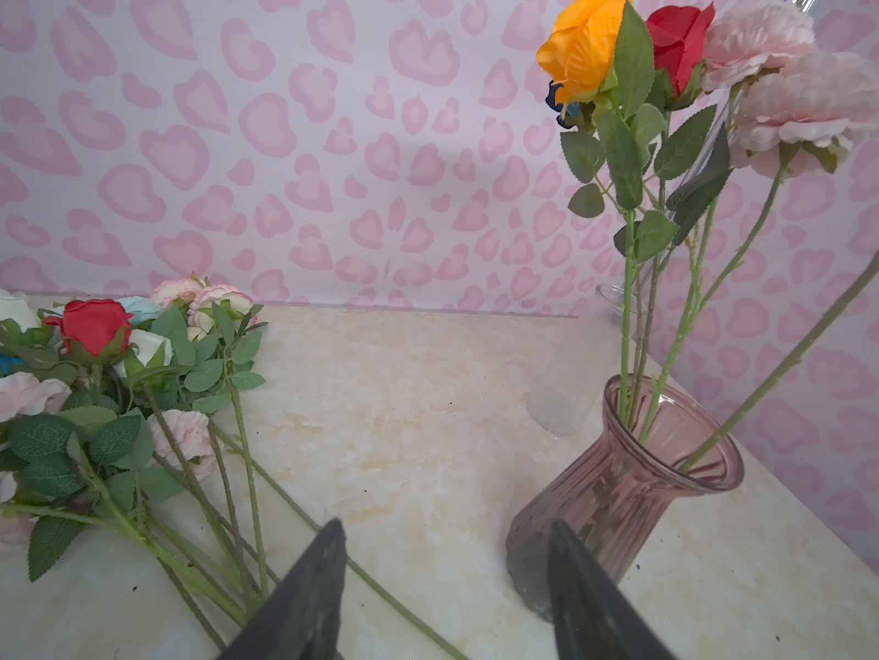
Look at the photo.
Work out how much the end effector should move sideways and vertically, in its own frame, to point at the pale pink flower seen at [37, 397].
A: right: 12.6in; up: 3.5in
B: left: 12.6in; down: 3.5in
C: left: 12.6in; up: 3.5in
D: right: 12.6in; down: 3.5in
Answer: B
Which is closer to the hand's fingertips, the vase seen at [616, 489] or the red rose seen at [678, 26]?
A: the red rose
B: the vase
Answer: B
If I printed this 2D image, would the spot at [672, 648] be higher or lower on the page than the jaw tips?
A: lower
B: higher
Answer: A
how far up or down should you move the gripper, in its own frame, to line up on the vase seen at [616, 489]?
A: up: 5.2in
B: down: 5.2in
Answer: B
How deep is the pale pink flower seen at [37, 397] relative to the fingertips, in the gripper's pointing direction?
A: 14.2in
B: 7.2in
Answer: B
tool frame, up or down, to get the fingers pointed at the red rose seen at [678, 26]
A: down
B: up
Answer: B
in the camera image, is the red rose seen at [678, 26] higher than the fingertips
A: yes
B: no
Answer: A
